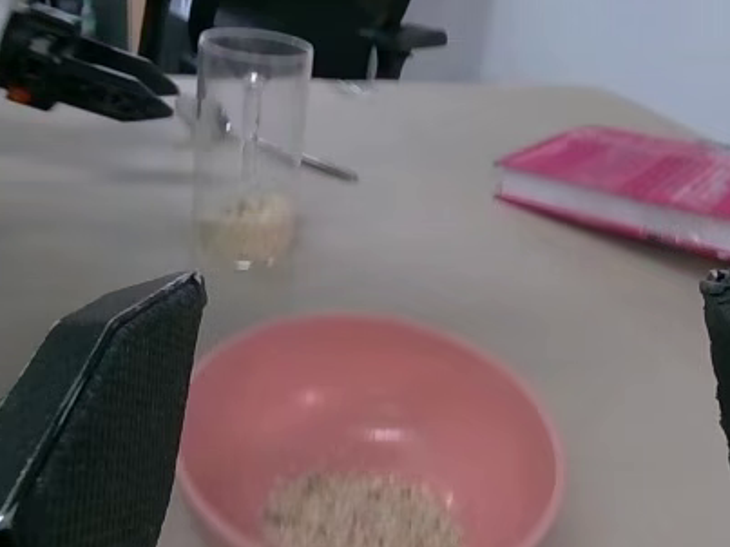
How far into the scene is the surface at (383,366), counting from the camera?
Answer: I'd say 30.9 centimeters.
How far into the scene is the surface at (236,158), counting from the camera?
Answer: I'd say 41.3 centimeters.
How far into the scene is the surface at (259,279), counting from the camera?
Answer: I'd say 42.4 centimeters.
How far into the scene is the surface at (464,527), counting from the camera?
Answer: I'd say 26.7 centimeters.
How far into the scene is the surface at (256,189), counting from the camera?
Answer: I'd say 42.2 centimeters.
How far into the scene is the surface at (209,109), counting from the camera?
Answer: I'd say 40.6 centimeters.
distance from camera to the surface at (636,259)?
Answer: It's roughly 51.6 centimeters from the lens.
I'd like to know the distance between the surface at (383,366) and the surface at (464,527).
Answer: Best guess: 7.4 centimeters.
